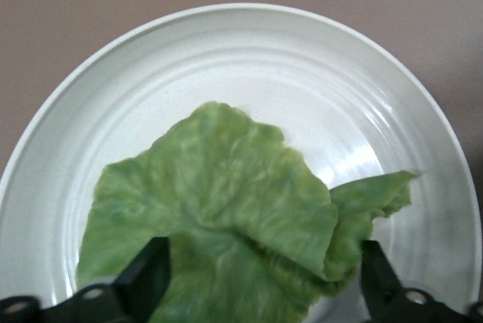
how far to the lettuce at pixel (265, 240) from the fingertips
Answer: ~2.0 centimetres
